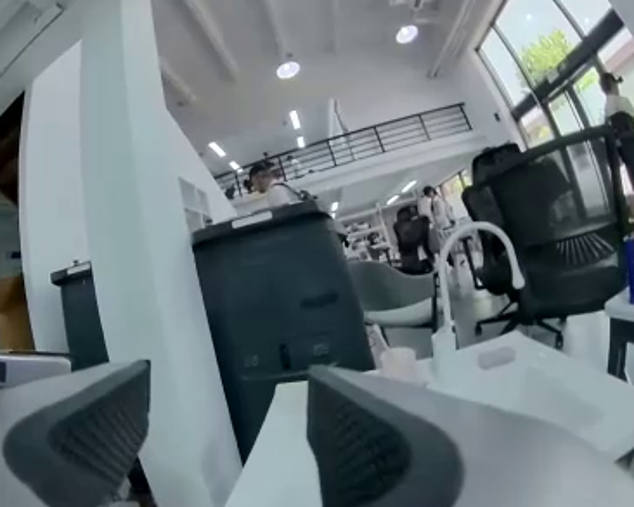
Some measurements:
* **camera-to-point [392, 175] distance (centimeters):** 613
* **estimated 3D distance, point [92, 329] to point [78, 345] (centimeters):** 13
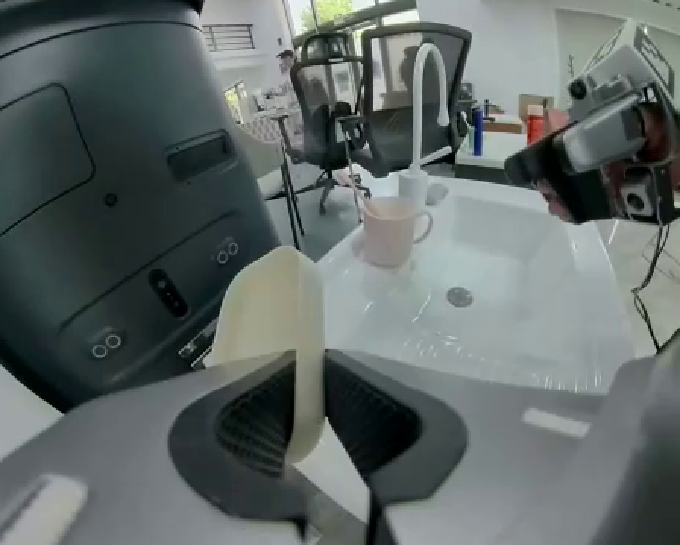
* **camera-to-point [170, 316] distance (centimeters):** 29
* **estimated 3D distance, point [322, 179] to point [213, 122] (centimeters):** 156
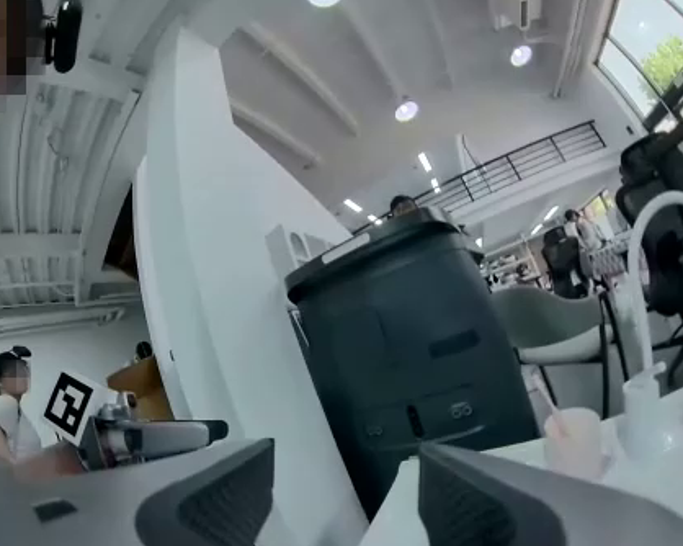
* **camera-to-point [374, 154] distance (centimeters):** 580
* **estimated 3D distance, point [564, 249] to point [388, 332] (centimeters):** 279
